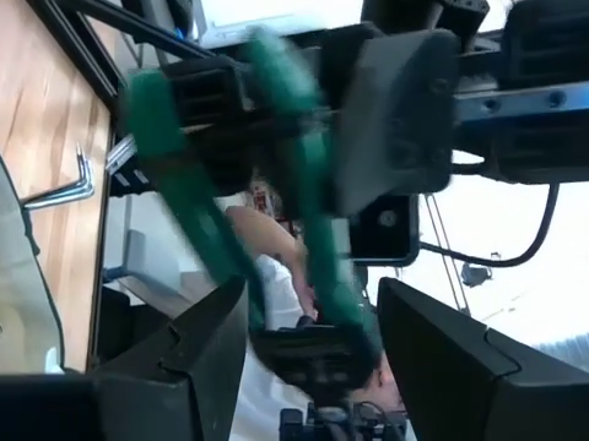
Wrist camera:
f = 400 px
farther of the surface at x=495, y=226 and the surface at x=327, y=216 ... The surface at x=495, y=226.
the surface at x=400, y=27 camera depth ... 25 centimeters.
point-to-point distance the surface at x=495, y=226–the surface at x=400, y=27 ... 256 centimeters.
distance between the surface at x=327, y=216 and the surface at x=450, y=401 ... 5 centimeters.
